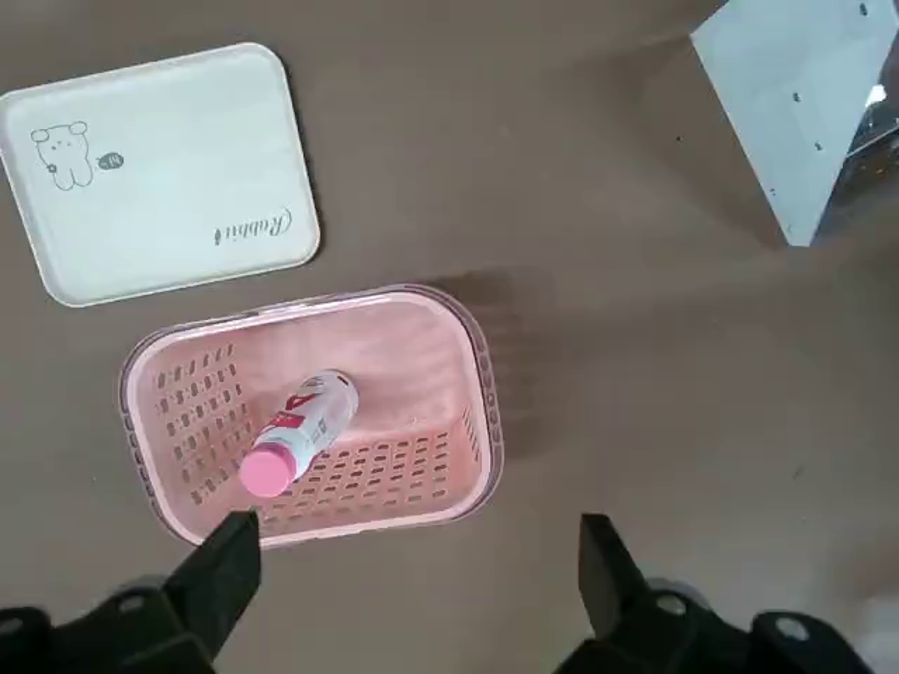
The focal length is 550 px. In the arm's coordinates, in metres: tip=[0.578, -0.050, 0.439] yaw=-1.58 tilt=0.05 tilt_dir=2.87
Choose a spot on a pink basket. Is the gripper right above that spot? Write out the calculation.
Pink basket: at (401, 372)
Spot straight below the gripper: (456, 319)
Gap right in the image ≈ -0.060 m
Gap up in the image ≈ -0.059 m
Image right, in the arm's axes = (cos(yaw), sin(yaw)) = (cos(-1.58), sin(-1.58)) = (-0.009, -1.000)
Image up, in the arm's axes = (-sin(yaw), cos(yaw)) = (1.000, -0.009)
Move = gap right · image right + gap up · image up = -0.060 · (-0.009, -1.000) + (-0.059) · (1.000, -0.009) = (-0.058, 0.061) m
New position = tip + move = (0.578, -0.050) + (-0.058, 0.061) = (0.520, 0.011) m
Length of the move = √((-0.058)² + 0.061²) = 0.084 m
Lined up (within 0.02 m)? 0.084 ≥ 0.02, so no
